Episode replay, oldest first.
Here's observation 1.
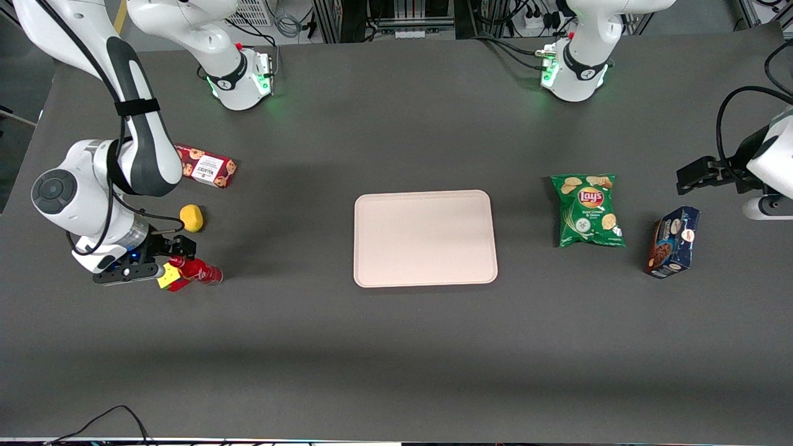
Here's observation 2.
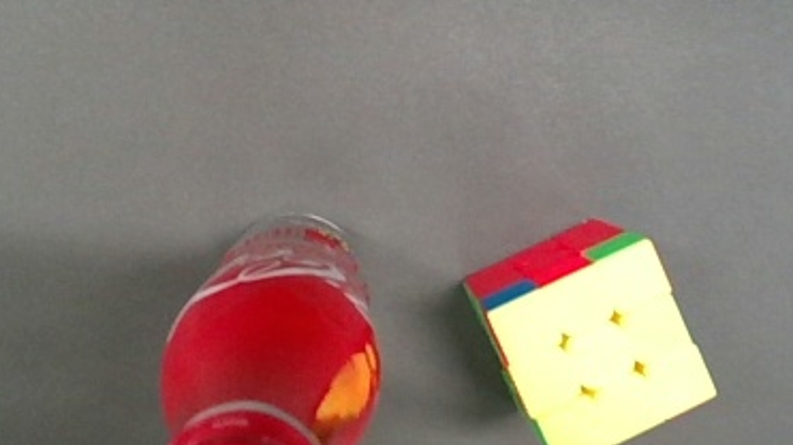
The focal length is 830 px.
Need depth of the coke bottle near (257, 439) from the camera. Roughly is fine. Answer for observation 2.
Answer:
5 in
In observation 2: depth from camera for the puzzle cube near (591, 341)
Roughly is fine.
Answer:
10 in
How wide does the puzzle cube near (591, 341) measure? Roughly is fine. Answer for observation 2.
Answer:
2 in
